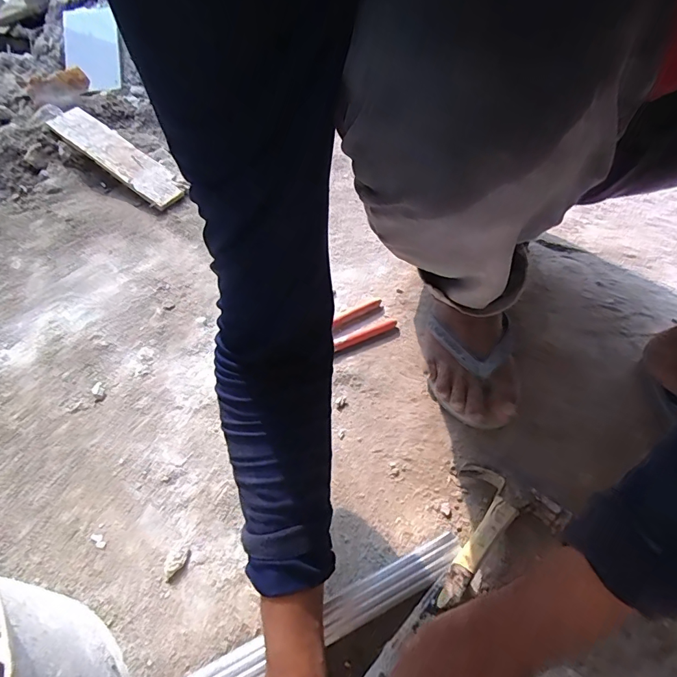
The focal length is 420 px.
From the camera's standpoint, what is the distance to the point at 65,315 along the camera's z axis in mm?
608

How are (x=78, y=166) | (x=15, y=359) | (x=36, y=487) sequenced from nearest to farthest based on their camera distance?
(x=36, y=487) → (x=15, y=359) → (x=78, y=166)

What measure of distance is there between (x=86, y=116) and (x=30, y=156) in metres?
0.129

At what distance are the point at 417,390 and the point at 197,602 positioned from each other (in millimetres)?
318

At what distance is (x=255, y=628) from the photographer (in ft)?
1.257

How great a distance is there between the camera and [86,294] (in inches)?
24.79

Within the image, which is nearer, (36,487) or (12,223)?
(36,487)

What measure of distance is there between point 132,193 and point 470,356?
651mm

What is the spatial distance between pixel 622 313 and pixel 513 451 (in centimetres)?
27.4

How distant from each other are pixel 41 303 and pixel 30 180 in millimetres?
275

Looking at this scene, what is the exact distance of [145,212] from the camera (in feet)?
2.332

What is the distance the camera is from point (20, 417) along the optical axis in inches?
20.64

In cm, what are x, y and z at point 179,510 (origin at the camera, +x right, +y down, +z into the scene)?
(-17.0, 18.3, 45.1)

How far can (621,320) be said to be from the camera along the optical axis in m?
0.566

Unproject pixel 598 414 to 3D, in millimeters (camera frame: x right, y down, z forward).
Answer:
(302, 88, 498)

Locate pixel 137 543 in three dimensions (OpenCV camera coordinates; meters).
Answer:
(-0.206, 0.210, 0.434)

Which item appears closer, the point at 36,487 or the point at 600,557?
the point at 600,557

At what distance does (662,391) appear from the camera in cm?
50.1

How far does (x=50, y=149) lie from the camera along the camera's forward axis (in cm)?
75.3

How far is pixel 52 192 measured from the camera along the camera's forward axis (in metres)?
0.739

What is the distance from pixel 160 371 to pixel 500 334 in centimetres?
42.9

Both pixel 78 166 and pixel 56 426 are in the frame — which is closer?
pixel 56 426

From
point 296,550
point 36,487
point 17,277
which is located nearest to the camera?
point 296,550
